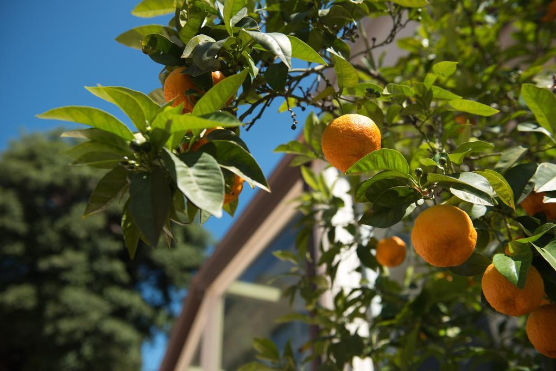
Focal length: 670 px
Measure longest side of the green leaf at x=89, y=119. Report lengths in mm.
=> 105
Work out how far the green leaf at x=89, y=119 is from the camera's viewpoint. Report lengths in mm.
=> 723
